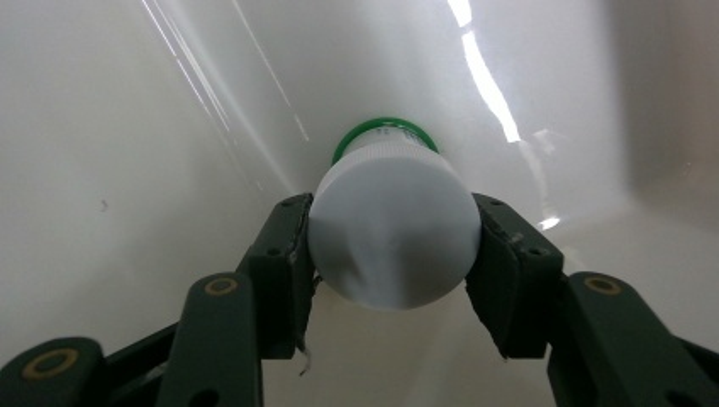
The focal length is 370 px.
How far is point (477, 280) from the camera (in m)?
0.086
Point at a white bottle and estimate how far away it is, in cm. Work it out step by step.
Position in the image: (394, 233)
Edge pixels: (321, 183), (476, 257)
Apparent size = √((476 − 321)² + (257 − 183)²) = 172 px
Real size ≈ 3.7 cm
Depth = focal length × real size / apparent size = 370 × 3.7 / 172 = 8.0 cm
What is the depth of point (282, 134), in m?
0.133
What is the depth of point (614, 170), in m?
0.132
